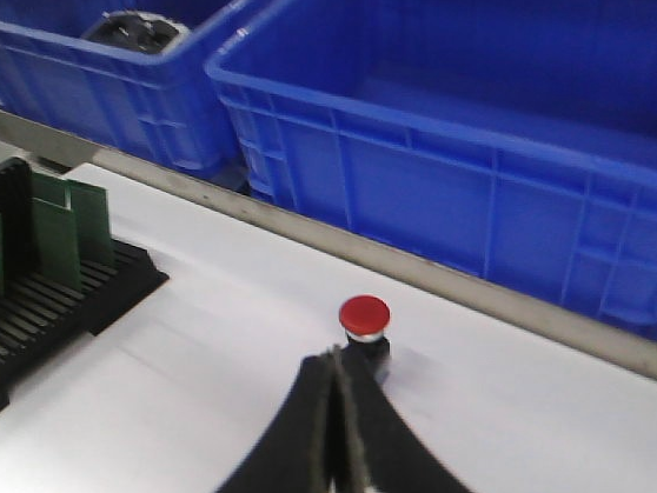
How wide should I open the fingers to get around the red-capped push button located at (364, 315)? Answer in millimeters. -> 36
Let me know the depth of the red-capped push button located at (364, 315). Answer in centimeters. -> 42
